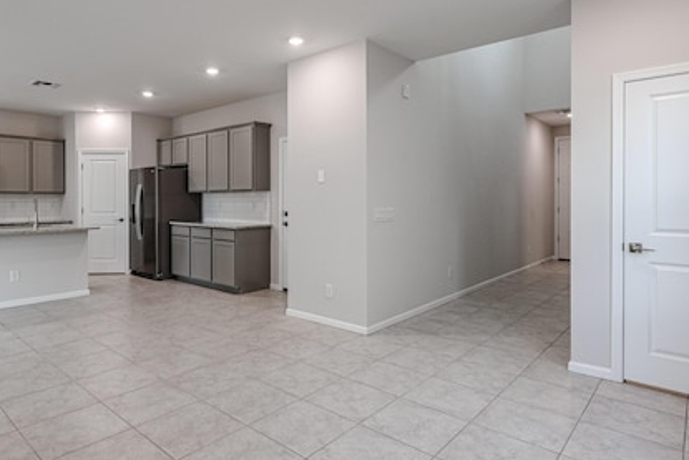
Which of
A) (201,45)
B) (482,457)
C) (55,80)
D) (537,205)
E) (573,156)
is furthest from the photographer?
(537,205)

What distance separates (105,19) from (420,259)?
3.80 metres

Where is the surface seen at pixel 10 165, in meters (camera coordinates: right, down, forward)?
(-5.31, -1.03, 6.65)

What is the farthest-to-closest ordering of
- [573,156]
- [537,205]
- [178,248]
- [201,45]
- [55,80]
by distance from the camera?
[537,205], [178,248], [55,80], [201,45], [573,156]

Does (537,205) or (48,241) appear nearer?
(48,241)

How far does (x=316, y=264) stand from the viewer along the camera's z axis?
182 inches

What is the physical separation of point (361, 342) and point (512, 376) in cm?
122

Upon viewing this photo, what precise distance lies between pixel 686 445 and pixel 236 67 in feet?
15.8

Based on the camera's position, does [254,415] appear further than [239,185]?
No

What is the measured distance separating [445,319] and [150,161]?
5.62 m

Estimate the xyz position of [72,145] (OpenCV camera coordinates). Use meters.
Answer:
(-4.59, -1.43, 7.12)

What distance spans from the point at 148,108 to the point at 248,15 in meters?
4.38

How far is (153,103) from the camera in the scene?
6.75 meters

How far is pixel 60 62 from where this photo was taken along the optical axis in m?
4.51

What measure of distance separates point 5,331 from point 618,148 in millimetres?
5374

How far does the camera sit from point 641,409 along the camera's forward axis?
2.99 metres

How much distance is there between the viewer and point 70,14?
3333 millimetres

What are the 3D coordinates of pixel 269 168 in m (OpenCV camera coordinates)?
(-1.08, -0.89, 6.31)

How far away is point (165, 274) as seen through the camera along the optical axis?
6.89 m

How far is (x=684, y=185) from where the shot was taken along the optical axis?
308 cm

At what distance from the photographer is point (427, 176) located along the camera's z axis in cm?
512

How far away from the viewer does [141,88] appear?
580cm

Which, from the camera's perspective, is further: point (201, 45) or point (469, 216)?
point (469, 216)
